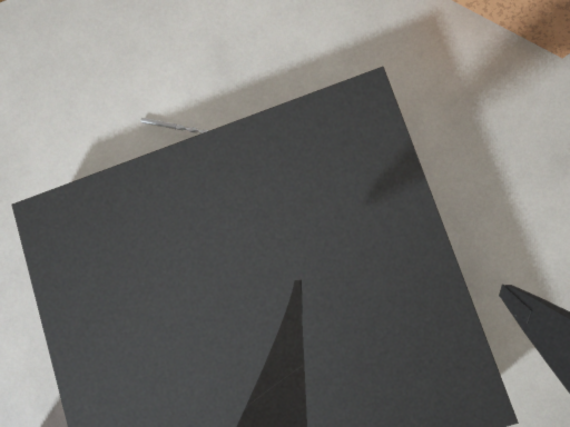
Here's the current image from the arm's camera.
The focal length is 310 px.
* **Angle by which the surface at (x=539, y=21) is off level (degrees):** 90 deg
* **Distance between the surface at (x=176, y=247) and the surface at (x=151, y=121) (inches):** 3.3 inches
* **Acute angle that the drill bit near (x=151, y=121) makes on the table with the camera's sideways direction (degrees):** 12 deg
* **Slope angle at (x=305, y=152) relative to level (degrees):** 0 deg
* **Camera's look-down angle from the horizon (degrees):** 83 deg
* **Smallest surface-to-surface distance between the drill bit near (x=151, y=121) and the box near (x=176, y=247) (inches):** 0.2 inches
